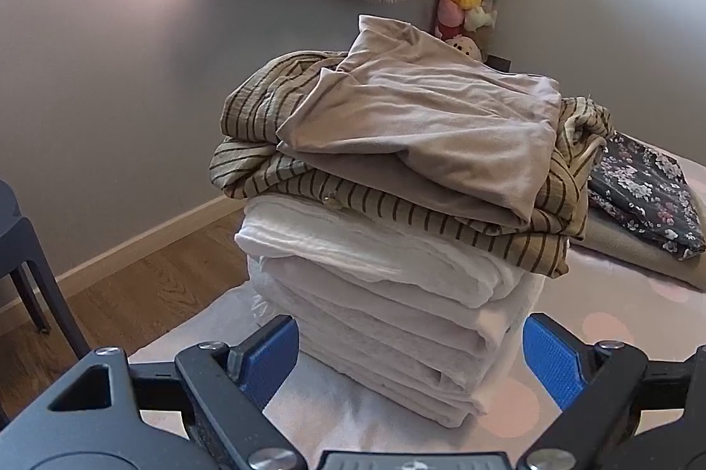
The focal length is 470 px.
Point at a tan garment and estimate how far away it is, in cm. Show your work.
Location: (412, 120)
Edge pixels: (318, 79), (548, 167)
Span in pixels = sqrt((548 - 318)^2 + (167 - 79)^2) = 246 px
Actual span ≈ 17.9 cm
Depth = focal length * actual span / span in pixels = 470 * 17.9 / 246 = 34.2 cm
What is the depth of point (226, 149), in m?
0.363
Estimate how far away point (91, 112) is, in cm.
91.4
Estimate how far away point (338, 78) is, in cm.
35.8
